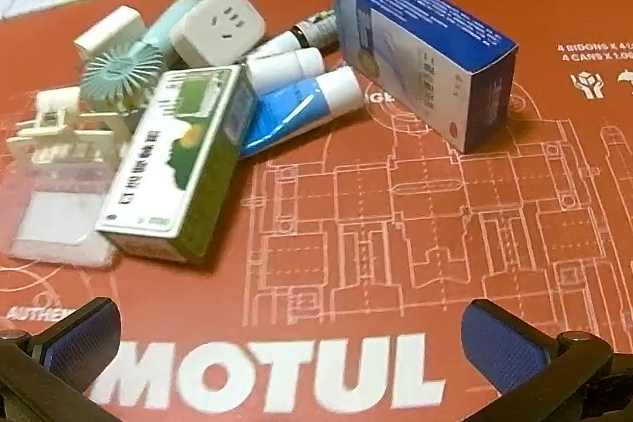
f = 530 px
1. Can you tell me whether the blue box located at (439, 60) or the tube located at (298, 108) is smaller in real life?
tube
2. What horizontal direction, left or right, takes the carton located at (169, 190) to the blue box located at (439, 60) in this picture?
right
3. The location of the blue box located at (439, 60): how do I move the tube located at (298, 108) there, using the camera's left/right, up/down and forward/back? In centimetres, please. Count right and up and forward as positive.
7.3, 2.0, -4.6
